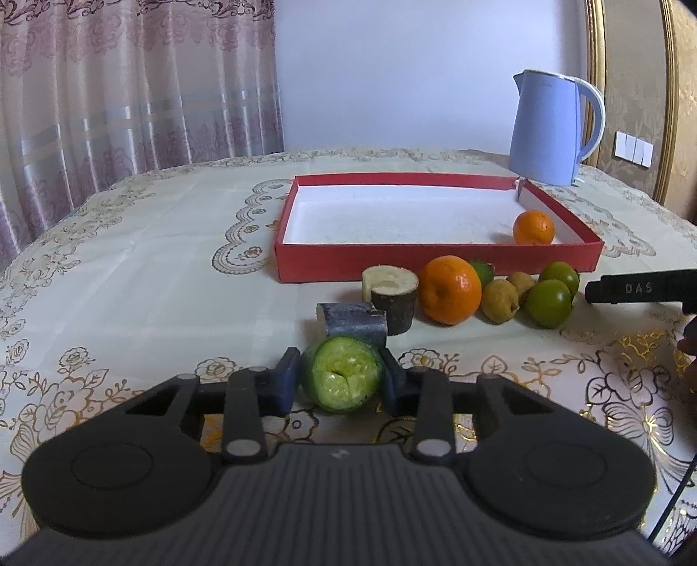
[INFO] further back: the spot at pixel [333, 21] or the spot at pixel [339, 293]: The spot at pixel [333, 21]
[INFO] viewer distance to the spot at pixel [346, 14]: 95 centimeters
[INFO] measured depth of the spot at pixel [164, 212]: 41 centimeters
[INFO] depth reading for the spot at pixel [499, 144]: 106 centimeters
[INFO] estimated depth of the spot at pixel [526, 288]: 21 centimeters
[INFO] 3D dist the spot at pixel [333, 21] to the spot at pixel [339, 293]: 125 centimeters
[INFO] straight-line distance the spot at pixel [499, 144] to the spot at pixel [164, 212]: 115 centimeters
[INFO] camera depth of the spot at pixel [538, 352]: 17 centimeters
